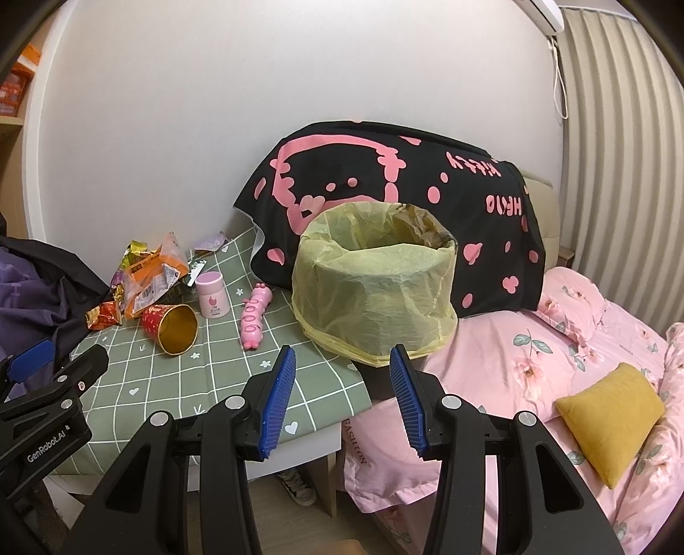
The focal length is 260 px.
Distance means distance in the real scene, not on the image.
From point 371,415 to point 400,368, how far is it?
1.085ft

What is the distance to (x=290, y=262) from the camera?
1.526ft

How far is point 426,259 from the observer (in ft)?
0.930

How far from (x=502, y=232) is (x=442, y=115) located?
16.71 inches

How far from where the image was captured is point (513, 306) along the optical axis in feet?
2.531

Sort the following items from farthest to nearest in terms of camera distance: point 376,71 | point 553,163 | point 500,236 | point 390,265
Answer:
point 553,163 > point 500,236 > point 376,71 > point 390,265

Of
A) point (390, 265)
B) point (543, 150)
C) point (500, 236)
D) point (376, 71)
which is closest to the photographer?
point (390, 265)

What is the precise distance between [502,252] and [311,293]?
28.62 inches

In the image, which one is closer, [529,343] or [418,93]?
[529,343]

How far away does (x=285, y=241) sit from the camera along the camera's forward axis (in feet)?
1.597

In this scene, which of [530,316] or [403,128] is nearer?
[403,128]

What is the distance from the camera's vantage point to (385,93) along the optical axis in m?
0.555

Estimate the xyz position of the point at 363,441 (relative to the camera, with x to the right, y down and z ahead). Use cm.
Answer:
(3.5, 25.1, 37.8)

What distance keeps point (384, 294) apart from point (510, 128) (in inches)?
44.60

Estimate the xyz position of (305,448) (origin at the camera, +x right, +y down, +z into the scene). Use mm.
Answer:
(-48, 210, 296)

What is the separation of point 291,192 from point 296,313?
265mm

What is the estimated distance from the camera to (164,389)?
25.1 centimetres

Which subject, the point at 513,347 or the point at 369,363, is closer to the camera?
the point at 369,363

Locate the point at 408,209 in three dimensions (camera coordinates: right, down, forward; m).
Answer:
(0.101, -0.118, 0.380)

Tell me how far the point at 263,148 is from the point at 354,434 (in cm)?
58.4

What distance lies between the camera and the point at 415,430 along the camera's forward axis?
2.88 inches

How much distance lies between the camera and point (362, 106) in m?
0.547

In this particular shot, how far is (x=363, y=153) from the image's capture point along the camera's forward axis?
501 millimetres
